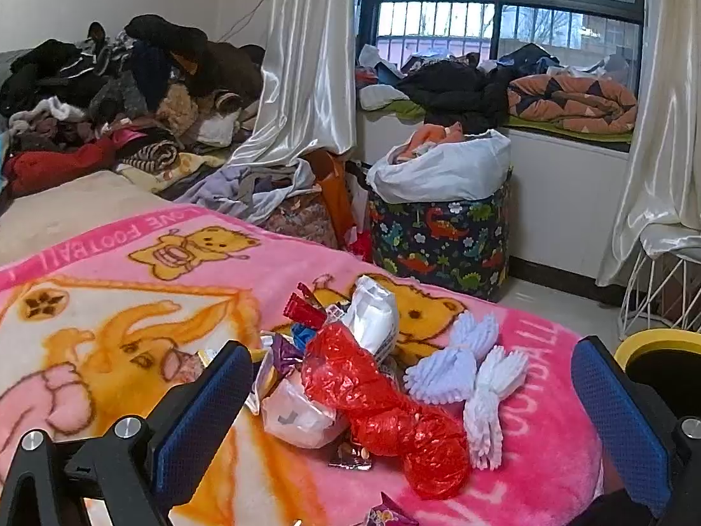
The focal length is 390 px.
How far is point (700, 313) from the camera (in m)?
1.15
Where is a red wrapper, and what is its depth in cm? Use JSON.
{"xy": [342, 376], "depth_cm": 26.0}
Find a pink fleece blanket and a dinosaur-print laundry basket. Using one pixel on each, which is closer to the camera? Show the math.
Pink fleece blanket: at (122, 330), depth ≈ 36.2 cm
Dinosaur-print laundry basket: at (455, 244), depth ≈ 129.8 cm
Compare the depths: 36.2 < 129.8
Answer: pink fleece blanket
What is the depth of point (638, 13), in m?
1.63
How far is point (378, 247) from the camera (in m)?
1.49
